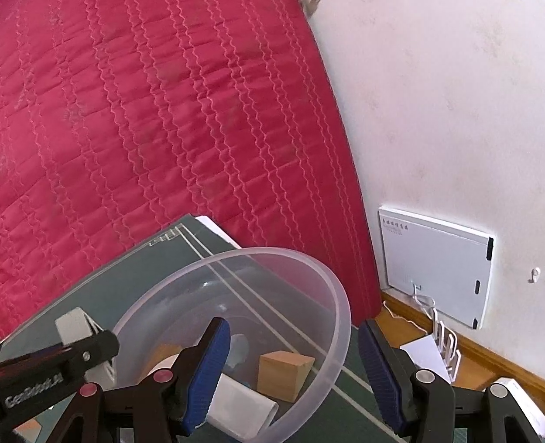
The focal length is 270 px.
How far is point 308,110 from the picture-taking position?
2.341 ft

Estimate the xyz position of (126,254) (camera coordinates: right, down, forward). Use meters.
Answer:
(-0.321, 0.064, 0.527)

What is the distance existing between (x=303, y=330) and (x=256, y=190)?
51.4 centimetres

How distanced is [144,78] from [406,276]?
3.212 feet

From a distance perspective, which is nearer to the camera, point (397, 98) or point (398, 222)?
point (397, 98)

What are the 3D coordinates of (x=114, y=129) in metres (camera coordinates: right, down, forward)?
(-0.352, -0.213, 0.505)

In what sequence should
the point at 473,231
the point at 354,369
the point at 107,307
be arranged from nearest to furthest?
the point at 354,369, the point at 107,307, the point at 473,231

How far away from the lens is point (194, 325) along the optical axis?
0.244m

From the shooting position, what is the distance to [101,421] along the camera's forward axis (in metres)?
0.047

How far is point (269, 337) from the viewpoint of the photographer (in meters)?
0.206

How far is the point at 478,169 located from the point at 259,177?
21.20 inches

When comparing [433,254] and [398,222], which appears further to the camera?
[398,222]

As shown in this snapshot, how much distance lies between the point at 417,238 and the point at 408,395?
77.7cm

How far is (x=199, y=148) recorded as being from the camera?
60.7 cm

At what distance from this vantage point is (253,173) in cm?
67.3

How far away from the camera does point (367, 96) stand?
67.1 centimetres

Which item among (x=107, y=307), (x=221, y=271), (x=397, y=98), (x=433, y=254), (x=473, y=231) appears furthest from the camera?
(x=433, y=254)

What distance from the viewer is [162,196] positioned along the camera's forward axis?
1.921ft

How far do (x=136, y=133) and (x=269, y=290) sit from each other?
48.7 cm

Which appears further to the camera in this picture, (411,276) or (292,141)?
(411,276)

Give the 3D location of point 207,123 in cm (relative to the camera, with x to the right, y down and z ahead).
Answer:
(-15.5, -23.5, 60.2)

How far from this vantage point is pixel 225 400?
0.388ft

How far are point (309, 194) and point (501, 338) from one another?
0.748 m
